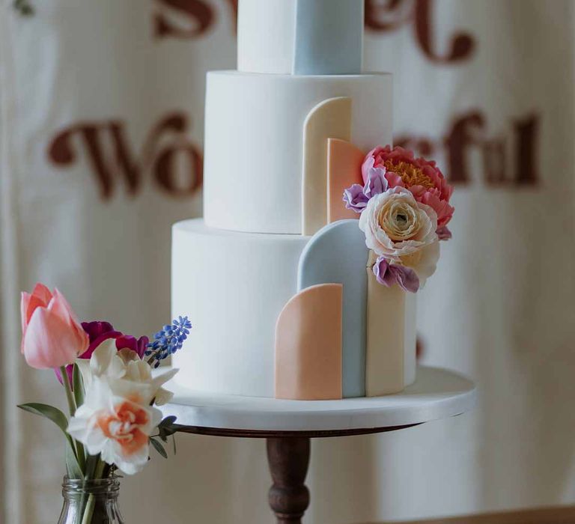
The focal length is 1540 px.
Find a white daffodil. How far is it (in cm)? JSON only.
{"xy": [124, 370], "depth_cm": 107.0}
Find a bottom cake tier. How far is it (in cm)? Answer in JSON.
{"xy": [254, 307], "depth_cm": 125.2}
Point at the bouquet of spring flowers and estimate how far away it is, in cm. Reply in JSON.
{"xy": [99, 387], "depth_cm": 104.7}
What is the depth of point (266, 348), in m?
1.25
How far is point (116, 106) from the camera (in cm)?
155.7
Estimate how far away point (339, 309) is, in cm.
123.2
